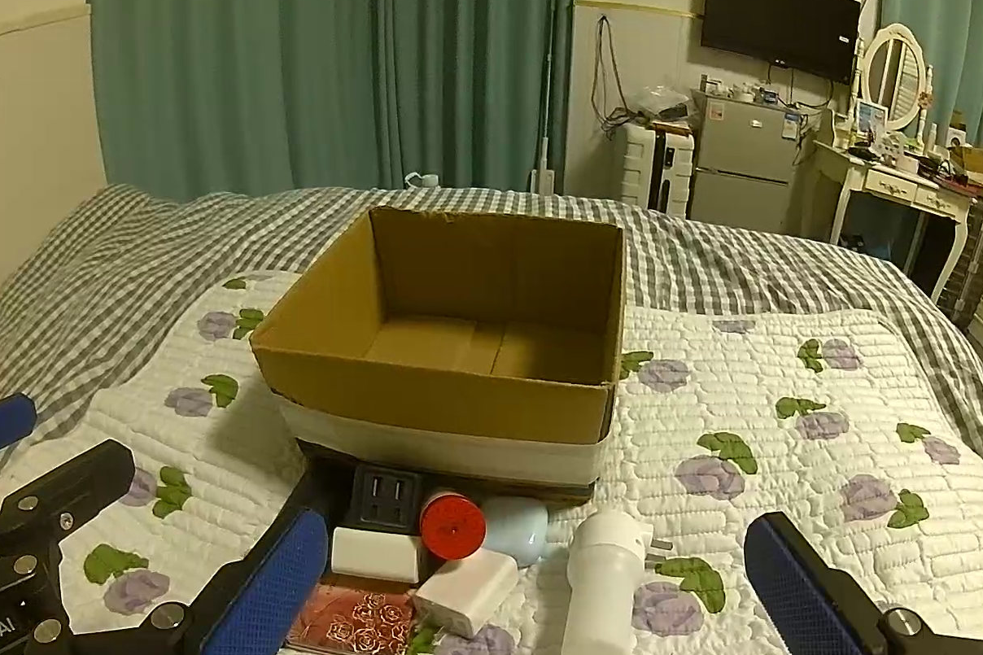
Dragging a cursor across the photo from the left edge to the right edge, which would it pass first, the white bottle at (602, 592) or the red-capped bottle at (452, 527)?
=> the red-capped bottle
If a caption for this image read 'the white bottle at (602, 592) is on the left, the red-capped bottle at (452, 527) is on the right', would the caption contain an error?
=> yes
